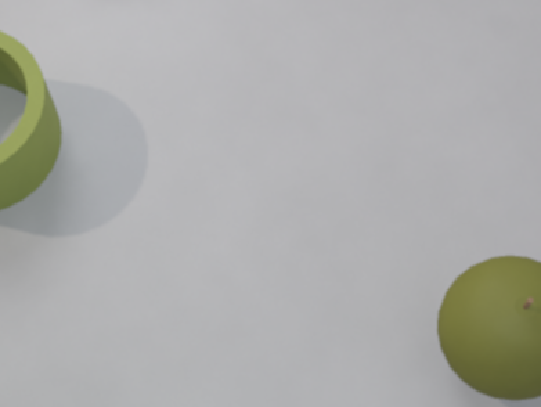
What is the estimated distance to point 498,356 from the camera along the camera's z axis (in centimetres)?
47.4

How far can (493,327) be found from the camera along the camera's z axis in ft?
1.556

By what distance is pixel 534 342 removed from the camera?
0.471 meters

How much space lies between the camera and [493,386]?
0.484 meters

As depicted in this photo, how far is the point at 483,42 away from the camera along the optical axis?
0.610 m

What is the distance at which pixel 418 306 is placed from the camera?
543 millimetres

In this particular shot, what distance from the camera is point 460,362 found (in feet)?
1.603

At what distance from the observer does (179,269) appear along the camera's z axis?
553mm
